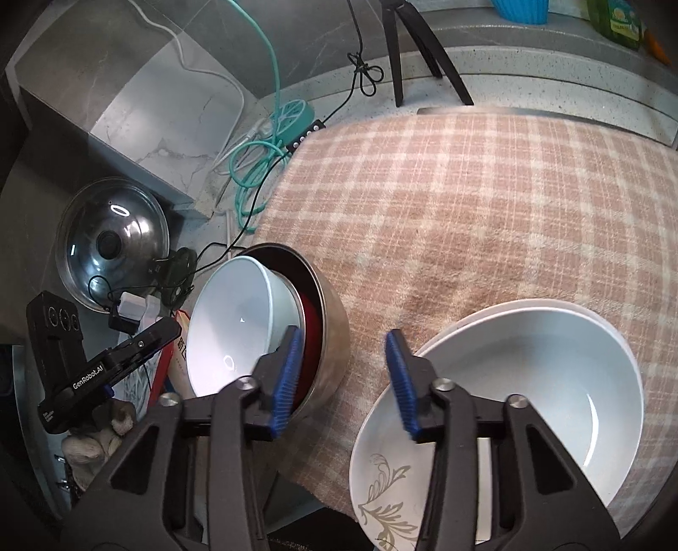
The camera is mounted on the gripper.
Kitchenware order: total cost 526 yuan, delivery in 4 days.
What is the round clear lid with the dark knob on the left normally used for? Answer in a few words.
Covering a pot or pan

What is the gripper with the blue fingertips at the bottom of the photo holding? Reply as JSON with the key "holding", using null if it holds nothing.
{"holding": null}

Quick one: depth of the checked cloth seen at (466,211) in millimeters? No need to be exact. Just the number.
194

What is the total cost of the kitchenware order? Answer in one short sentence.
The total cost is 526 yuan.

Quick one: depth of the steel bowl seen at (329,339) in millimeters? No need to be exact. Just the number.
142

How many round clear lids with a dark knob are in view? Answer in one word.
One

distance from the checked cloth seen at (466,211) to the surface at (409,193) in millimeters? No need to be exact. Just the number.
57

